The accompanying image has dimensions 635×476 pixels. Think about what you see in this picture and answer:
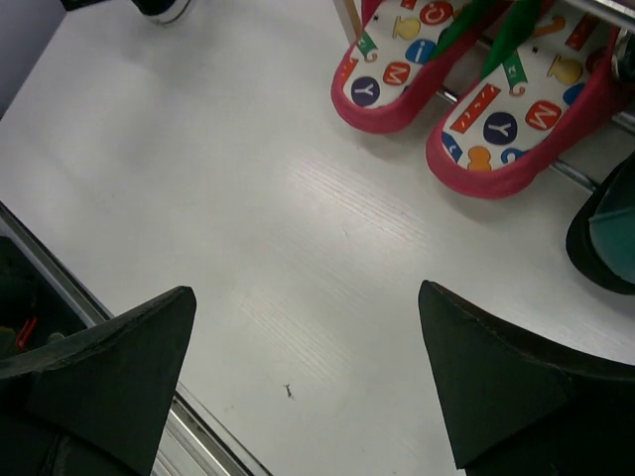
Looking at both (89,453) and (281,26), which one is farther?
(281,26)

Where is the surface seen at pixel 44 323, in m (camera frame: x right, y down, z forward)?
(-0.335, 0.101, 0.471)

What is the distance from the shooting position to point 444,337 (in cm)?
11.9

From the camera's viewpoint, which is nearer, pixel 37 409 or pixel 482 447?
pixel 37 409

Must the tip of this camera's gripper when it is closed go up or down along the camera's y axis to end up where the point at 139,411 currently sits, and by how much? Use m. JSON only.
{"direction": "down", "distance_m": 0.026}

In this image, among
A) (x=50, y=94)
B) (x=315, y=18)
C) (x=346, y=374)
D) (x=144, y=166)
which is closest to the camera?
(x=346, y=374)

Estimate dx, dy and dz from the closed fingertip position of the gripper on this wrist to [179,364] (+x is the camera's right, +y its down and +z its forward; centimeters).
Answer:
(-4.2, 2.3, -1.7)

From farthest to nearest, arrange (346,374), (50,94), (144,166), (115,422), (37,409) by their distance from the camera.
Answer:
1. (50,94)
2. (144,166)
3. (346,374)
4. (115,422)
5. (37,409)

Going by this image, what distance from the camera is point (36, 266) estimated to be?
49.0cm

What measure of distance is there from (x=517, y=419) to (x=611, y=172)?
1.011 feet

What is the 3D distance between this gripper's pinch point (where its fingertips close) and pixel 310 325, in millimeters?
237

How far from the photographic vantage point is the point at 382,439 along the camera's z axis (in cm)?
34.1

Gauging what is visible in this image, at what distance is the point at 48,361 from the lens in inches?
3.06

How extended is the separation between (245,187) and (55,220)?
0.905ft

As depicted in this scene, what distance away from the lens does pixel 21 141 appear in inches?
21.54

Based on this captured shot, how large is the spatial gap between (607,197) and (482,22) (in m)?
0.174

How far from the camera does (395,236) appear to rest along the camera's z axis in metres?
0.366

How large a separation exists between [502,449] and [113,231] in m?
0.486

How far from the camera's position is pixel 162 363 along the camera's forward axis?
0.117 meters

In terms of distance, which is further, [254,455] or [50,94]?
[50,94]

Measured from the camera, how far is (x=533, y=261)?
0.327 metres

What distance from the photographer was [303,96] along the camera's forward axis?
41.9cm

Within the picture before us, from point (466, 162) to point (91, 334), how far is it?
0.265 m

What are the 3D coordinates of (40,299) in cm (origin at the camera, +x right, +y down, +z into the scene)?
(-34.5, 7.3, 47.9)

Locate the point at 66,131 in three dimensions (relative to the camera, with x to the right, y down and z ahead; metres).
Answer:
(-0.340, -0.148, 0.523)

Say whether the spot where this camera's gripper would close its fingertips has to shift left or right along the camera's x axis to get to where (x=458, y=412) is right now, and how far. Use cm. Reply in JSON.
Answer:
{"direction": "right", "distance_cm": 4.4}

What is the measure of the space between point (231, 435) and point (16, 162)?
1.579 ft
